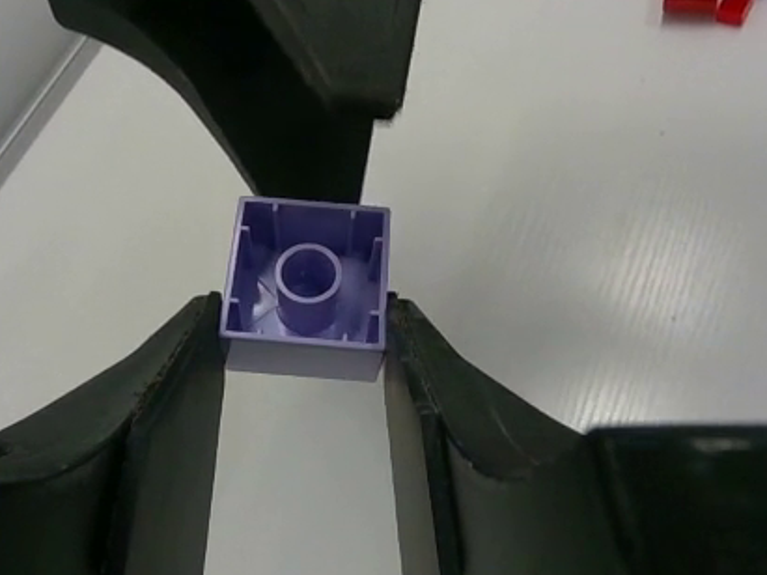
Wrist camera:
> If a robot sorting these two by position mixed up its rule and ordered them right-to-left instead of left-to-right, which comes first, the pale purple lego located at (306, 273) or the red lego located at (738, 0)?
the red lego
> Looking from the camera, where would a wedge on the pale purple lego located at (306, 273) stop it from drifting sideways into the red lego located at (738, 0), left or right?
right
> Moving straight at a fixed speed, which of the pale purple lego located at (306, 273) or the red lego located at (738, 0) would take the camera more seconds to touch?
the red lego
> If a radar at the camera scanned the scene, which of the pale purple lego located at (306, 273) or the red lego located at (738, 0) would give the shorter echo delay?
the pale purple lego
